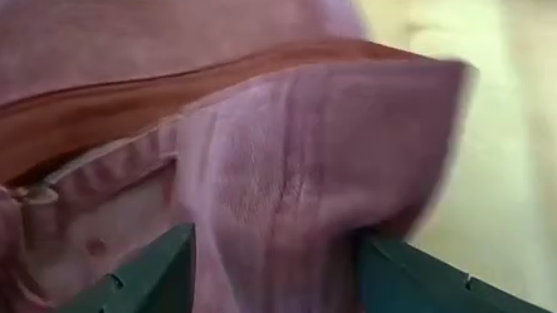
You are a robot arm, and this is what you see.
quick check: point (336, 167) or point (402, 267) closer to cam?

point (402, 267)

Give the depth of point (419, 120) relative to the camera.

about 0.107 meters

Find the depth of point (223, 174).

about 0.109 meters

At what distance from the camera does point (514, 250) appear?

about 0.149 meters

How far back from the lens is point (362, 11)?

about 0.229 meters

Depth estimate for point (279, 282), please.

about 0.103 meters

